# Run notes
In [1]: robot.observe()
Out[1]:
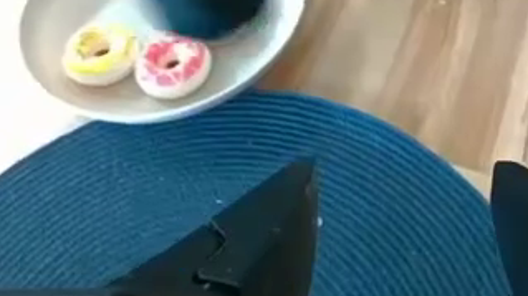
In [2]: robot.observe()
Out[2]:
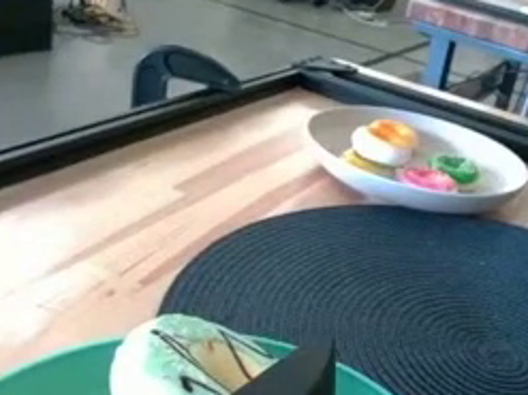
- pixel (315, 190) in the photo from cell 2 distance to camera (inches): 22.4
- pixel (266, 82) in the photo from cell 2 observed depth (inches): 31.0
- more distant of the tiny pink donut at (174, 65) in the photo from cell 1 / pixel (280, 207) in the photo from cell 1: tiny pink donut at (174, 65) in the photo from cell 1
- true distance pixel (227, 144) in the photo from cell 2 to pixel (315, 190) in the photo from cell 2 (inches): 4.2
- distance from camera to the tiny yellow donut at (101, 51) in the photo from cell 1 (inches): 15.4
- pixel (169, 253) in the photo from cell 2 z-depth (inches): 17.7
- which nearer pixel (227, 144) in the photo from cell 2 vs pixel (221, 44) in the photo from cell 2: pixel (227, 144) in the photo from cell 2
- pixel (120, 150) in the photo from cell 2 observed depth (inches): 23.0
